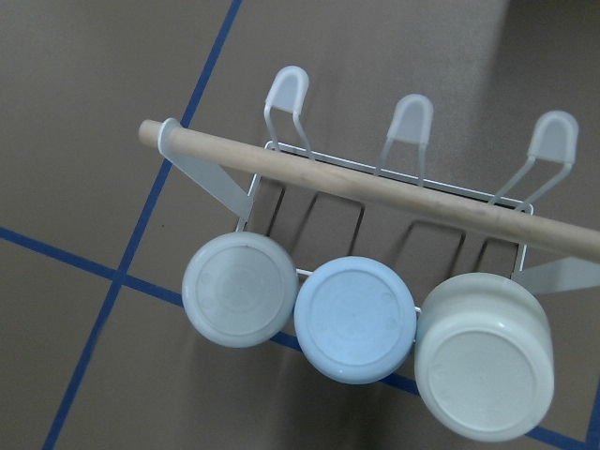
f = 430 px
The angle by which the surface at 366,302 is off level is 2°.
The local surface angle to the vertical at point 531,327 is 35°.
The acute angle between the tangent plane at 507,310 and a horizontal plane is 58°.
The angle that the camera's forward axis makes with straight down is 15°.
